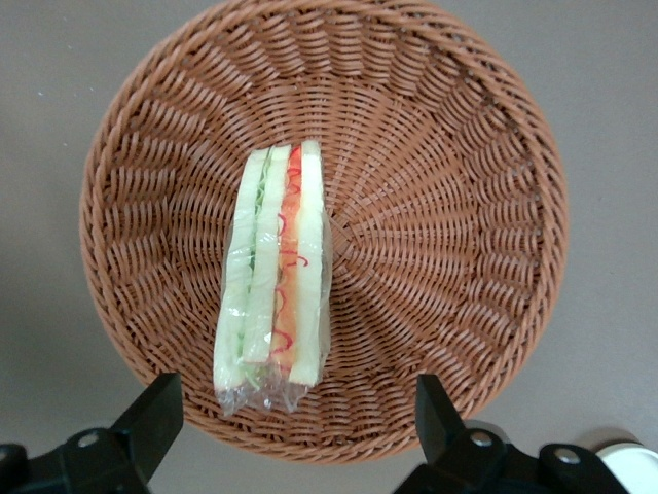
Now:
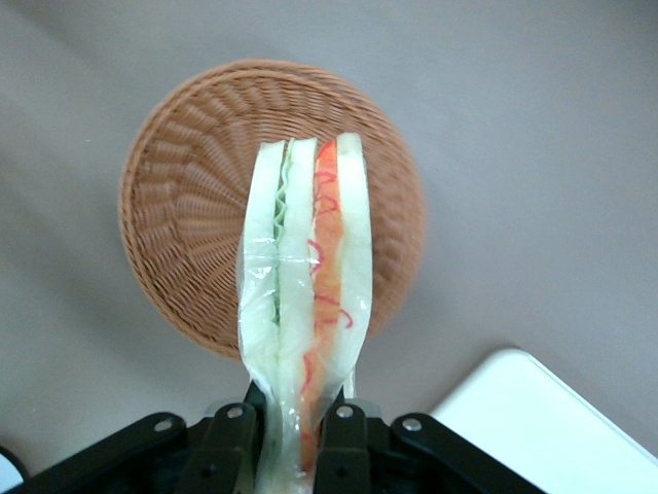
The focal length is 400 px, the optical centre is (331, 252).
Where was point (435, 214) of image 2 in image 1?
hidden
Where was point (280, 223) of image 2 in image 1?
moved
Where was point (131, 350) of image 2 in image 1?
[79, 412]
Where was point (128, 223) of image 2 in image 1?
[93, 227]
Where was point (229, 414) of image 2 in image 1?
on the gripper
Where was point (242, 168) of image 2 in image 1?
hidden
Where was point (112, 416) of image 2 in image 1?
out of view
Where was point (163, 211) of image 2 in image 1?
[152, 213]
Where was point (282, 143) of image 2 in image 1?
moved
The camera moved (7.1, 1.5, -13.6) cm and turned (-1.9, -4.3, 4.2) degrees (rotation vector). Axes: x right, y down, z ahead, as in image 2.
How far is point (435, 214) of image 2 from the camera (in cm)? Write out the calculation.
Match in image 1: hidden, so can't triangulate
Depth by eye ≈ 41.3 cm
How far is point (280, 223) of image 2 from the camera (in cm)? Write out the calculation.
Match in image 1: it moved, so can't triangulate
Depth by eye ≈ 14.6 cm
